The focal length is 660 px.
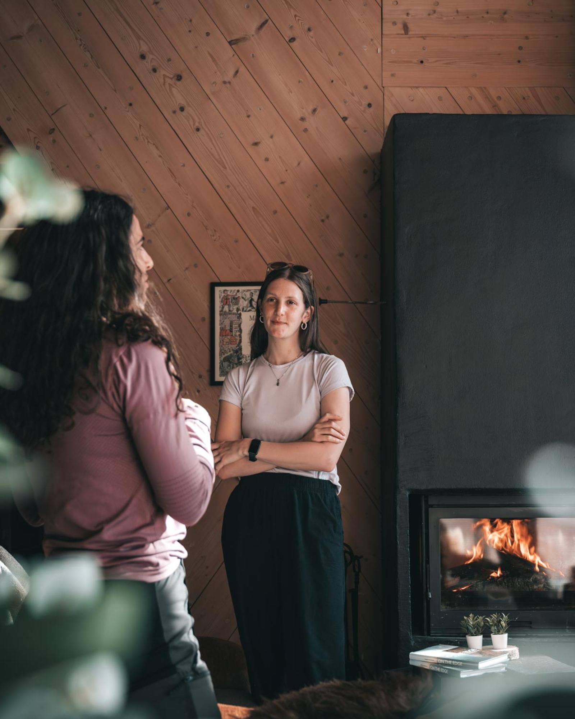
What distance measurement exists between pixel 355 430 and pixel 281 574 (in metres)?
1.12

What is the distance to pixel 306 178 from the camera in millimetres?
3307

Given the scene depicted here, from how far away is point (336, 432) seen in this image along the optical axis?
2.21 meters

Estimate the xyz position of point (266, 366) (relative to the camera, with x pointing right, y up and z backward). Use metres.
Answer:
(-0.08, -0.02, -2.44)

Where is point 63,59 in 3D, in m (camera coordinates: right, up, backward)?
(-1.14, 1.52, -3.35)

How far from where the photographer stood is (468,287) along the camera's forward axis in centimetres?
284

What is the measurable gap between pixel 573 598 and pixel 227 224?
2300mm

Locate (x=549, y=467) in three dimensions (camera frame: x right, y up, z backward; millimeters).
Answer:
(1083, -448, -2738)

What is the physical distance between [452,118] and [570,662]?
2286 millimetres

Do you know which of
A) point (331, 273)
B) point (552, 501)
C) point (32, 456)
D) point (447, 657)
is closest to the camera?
point (32, 456)

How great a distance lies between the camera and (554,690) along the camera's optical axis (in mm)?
1119

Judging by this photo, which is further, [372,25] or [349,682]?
[372,25]

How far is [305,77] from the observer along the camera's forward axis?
3.35 m

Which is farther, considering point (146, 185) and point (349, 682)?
point (146, 185)

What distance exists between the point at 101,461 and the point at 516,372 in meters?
2.16

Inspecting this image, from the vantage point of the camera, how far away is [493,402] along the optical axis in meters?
2.78

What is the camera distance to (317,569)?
217cm

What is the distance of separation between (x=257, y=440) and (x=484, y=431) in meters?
1.07

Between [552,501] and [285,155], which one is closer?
[552,501]

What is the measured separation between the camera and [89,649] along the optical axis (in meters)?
0.93

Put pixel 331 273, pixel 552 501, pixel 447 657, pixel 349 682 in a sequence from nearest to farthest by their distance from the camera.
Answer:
pixel 349 682 < pixel 447 657 < pixel 552 501 < pixel 331 273

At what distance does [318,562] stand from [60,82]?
2685mm

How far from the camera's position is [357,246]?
3266mm
